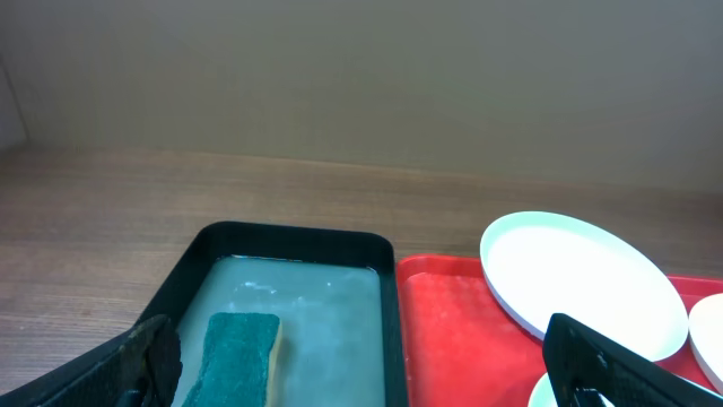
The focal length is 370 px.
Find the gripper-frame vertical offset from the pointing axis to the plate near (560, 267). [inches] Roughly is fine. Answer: 7 down
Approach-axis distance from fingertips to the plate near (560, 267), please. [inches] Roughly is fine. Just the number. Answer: 10
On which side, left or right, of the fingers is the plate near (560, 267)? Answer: right
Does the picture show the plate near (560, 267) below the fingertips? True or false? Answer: false
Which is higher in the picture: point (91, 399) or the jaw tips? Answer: the jaw tips
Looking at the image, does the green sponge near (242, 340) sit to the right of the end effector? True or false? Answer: false
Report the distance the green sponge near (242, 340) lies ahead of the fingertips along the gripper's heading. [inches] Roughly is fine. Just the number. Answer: 5
